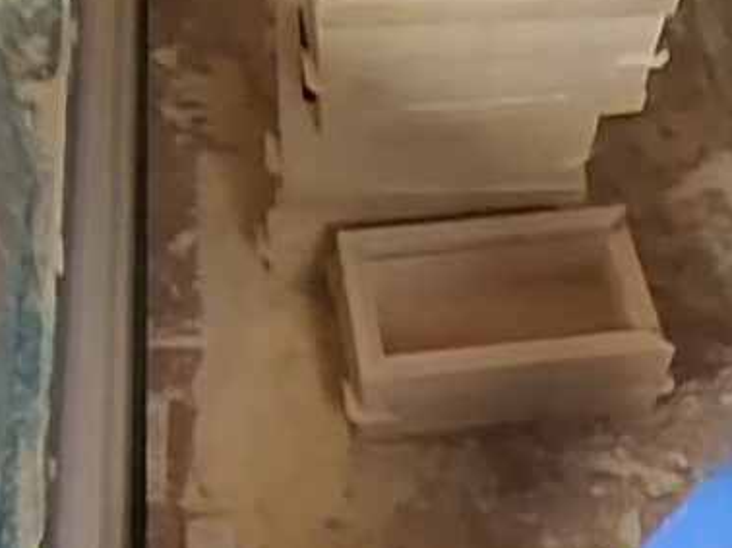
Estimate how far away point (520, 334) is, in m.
0.521
